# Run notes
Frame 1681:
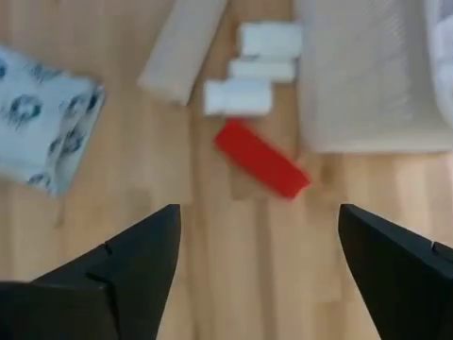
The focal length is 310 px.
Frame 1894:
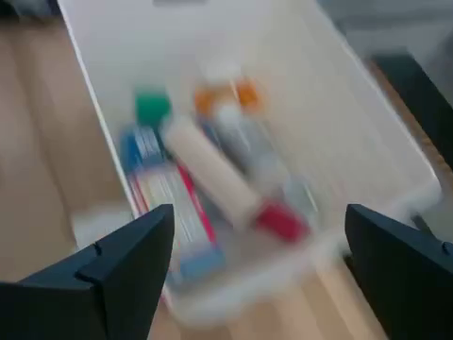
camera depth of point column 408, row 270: 0.07 m
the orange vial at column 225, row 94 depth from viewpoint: 0.53 m
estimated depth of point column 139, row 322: 0.08 m
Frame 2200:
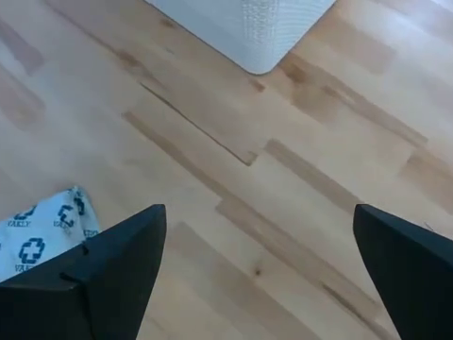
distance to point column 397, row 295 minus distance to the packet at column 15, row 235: -0.21 m
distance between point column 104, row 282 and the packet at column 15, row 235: 0.28 m
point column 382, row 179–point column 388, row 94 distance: 0.10 m
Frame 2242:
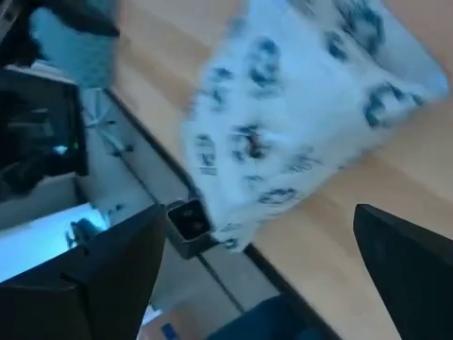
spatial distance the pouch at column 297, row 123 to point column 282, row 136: 0.01 m
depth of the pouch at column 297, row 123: 0.14 m
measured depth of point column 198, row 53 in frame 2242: 0.27 m
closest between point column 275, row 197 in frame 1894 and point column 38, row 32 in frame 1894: point column 275, row 197 in frame 1894
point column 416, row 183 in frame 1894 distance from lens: 0.31 m
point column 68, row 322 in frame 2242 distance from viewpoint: 0.05 m
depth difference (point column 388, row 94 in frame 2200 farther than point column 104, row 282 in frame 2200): 0.26 m
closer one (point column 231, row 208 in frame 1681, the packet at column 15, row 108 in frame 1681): the packet at column 15, row 108 in frame 1681
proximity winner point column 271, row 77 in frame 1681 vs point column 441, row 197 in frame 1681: point column 271, row 77 in frame 1681
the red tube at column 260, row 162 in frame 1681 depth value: 0.33 m
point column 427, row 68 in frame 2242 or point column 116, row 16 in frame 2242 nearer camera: point column 427, row 68 in frame 2242
